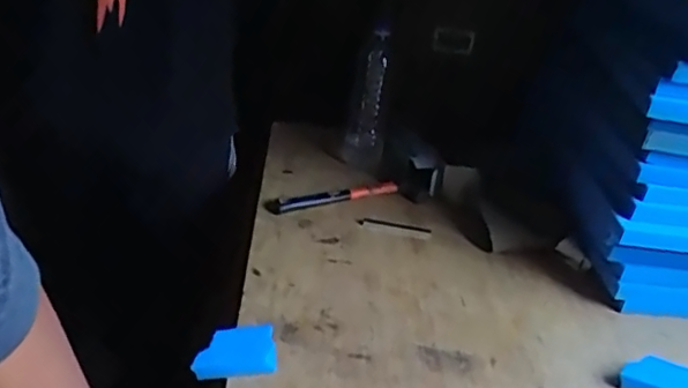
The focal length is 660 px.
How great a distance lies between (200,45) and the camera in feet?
4.03

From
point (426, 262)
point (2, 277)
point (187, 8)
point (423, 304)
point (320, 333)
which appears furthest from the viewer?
point (187, 8)

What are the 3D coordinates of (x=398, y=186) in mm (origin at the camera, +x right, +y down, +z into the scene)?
(103, -14, 1240)

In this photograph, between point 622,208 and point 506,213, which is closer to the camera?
point 622,208

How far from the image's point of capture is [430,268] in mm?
1040

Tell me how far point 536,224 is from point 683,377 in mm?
371

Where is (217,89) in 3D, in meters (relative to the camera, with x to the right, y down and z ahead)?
(-0.244, -0.201, 1.277)

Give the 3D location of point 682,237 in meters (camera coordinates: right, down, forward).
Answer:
(0.467, 0.060, 0.914)

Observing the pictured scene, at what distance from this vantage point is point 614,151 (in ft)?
3.23

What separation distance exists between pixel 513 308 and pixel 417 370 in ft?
0.73

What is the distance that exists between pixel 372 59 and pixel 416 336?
548 millimetres

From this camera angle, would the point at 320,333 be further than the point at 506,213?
No

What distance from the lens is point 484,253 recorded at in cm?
105.4

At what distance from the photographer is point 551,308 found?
3.227 feet

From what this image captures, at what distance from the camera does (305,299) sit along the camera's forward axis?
90.7 centimetres

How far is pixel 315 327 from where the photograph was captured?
86.6 cm

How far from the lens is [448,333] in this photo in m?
0.91

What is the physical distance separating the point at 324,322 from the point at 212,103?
1.963 ft

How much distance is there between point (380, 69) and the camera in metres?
1.20

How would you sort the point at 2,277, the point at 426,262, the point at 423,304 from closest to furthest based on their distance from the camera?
the point at 2,277
the point at 423,304
the point at 426,262

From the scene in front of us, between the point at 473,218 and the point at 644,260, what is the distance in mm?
284

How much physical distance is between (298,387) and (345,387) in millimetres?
56
